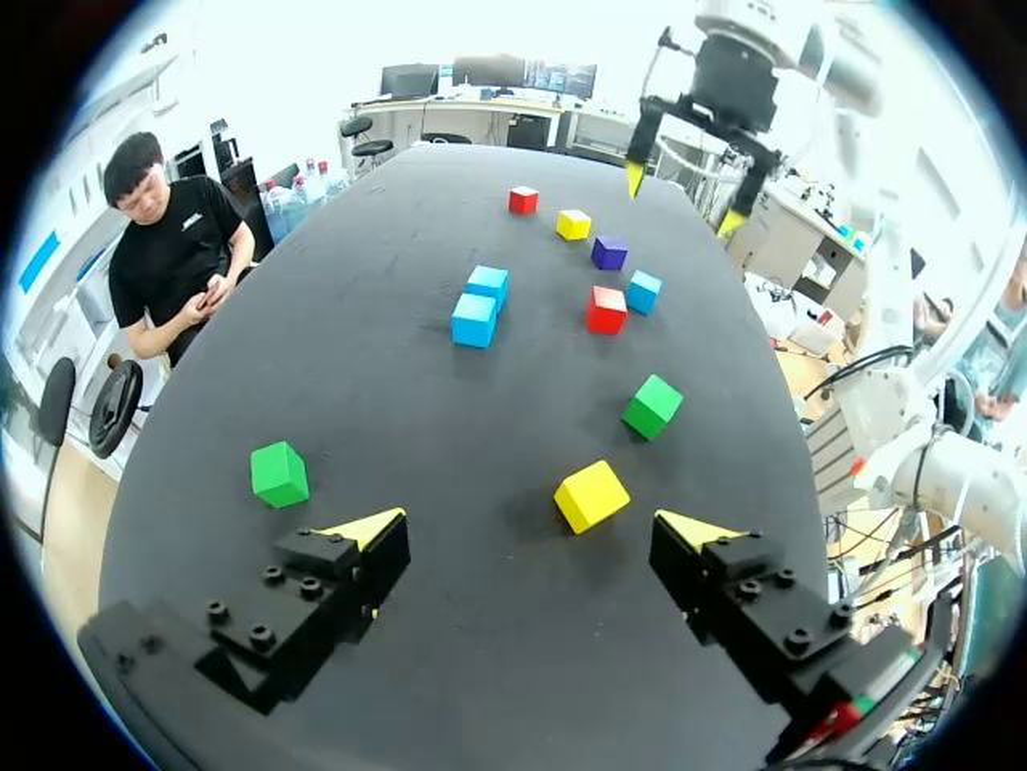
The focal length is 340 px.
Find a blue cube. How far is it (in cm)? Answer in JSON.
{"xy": [472, 320], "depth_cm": 25.4}
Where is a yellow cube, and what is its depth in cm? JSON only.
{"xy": [589, 493], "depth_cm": 18.3}
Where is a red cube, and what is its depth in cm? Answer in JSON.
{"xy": [607, 309], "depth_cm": 28.3}
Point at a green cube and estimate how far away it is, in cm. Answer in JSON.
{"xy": [276, 465], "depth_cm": 16.3}
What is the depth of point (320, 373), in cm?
24.1
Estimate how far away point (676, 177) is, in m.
2.29
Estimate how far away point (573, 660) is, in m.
0.15
